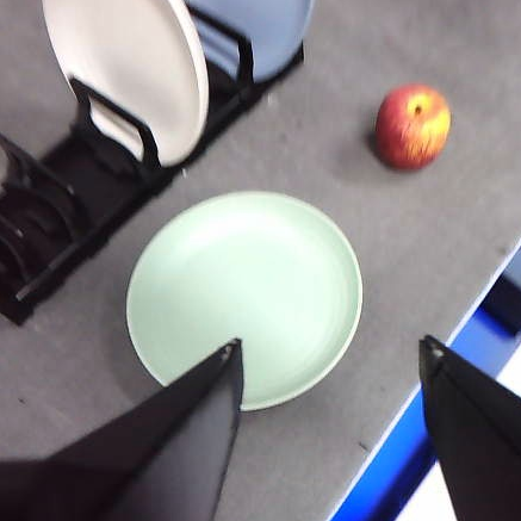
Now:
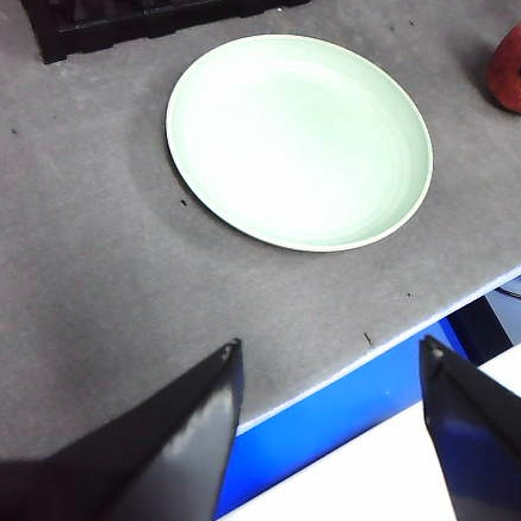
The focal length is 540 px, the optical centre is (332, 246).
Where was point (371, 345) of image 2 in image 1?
[367, 450]
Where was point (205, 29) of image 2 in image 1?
[131, 224]
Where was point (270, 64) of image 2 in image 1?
[194, 236]
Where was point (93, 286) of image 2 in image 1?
hidden
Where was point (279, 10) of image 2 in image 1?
[184, 170]
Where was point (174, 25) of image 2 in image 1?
[104, 235]
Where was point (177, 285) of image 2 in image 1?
hidden
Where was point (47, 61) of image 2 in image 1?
[19, 323]
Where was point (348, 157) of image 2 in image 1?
[289, 288]
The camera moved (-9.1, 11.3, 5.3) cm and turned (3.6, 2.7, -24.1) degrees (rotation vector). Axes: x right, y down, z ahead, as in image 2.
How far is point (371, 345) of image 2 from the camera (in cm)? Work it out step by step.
In image 1: (367, 450)
Lens distortion: small
With the camera's turn undone = (367, 450) rotated by (-3.6, -2.7, 24.1) degrees = (247, 480)
Parallax in y = 480 - 345 = 135 px
Pixels from centre = 480 - 246 = 234 px
Depth = (focal length * move down - pixels from centre * move ahead) / parallax = (540 * 11.3 - 234 * 5.3) / 135 = (6102 - 1240.2) / 135 = 4861.8 / 135 = 36.0 cm
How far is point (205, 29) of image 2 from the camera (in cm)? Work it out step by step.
In image 1: (131, 224)
Lens distortion: small
With the camera's turn undone = (131, 224) rotated by (-3.6, -2.7, 24.1) degrees = (123, 170)
Parallax in y = 170 - 29 = 141 px
Pixels from centre = 170 - 246 = -76 px
Depth = (focal length * move down - pixels from centre * move ahead) / parallax = (540 * 11.3 - (-76) * 5.3) / 141 = (6102 - (-402.8)) / 141 = 6504.8 / 141 = 46.1 cm
